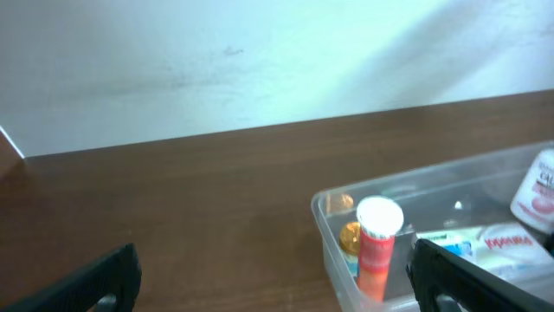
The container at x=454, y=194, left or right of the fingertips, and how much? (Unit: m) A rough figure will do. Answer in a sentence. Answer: Measured left/right from the fingertips, the container at x=454, y=194 sits 0.22 metres right.
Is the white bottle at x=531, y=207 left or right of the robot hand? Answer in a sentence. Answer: To line up with the white bottle at x=531, y=207, the gripper must shift right.
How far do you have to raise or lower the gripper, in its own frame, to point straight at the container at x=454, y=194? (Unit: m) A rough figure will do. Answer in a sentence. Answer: The TCP, moving up or down in gripper coordinates to center on the container at x=454, y=194, needs to go 0.13 metres down.
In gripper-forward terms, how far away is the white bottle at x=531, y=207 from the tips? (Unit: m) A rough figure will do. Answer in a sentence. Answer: Counting only the direction the gripper points, the white bottle at x=531, y=207 is ahead of the jaw tips by 0.22 metres.
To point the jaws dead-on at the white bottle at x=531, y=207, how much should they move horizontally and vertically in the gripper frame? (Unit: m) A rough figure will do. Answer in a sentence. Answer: In the gripper's own frame, pointing the fingers straight at the white bottle at x=531, y=207 calls for a shift of 0.32 metres right and 0.14 metres down.
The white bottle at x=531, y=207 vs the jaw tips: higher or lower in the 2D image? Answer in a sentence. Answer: In the 2D image, the white bottle at x=531, y=207 appears higher than the jaw tips.
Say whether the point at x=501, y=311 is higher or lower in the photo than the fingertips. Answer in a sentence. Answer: In the photo, the point at x=501, y=311 appears lower than the fingertips.
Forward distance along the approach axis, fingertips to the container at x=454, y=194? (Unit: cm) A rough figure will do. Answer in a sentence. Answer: For the fingertips to be even with the container at x=454, y=194, the arm must advance 23 centimetres.
